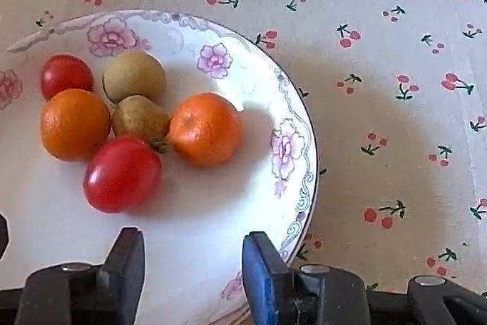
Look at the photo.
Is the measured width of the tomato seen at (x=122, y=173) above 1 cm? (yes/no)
Yes
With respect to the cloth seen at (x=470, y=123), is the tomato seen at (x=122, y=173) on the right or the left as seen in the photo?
Left
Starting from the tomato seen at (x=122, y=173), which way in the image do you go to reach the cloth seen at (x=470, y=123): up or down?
Up
